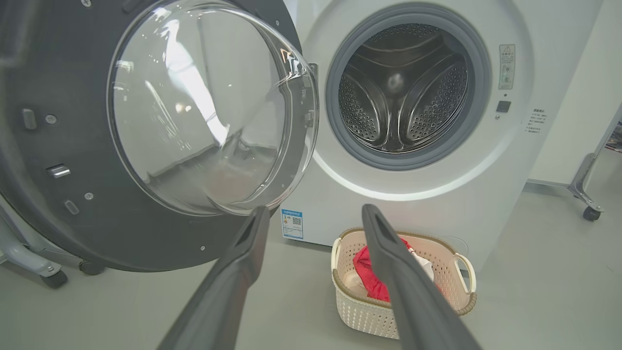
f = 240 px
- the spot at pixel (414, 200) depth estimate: 23.2 in
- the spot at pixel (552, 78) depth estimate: 15.6 in
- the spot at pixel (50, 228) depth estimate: 8.0 in
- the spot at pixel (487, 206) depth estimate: 21.7 in
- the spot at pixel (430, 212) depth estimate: 23.7 in
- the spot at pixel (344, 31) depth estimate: 18.4 in
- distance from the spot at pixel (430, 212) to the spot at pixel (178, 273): 24.3 in
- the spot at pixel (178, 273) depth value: 20.3 in
